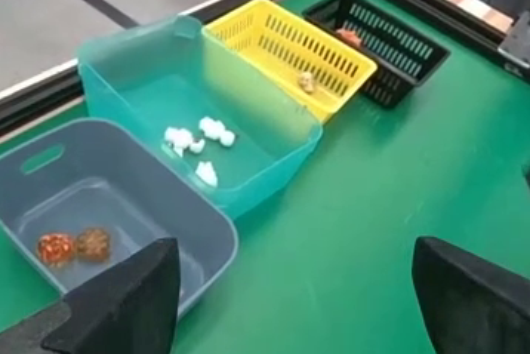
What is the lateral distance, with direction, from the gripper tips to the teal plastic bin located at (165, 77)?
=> left by 4 inches
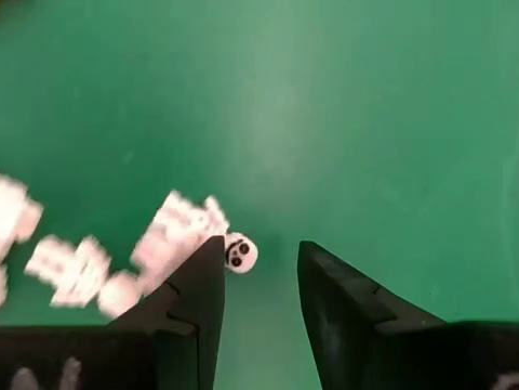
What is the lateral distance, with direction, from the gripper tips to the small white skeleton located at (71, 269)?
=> left by 2 inches
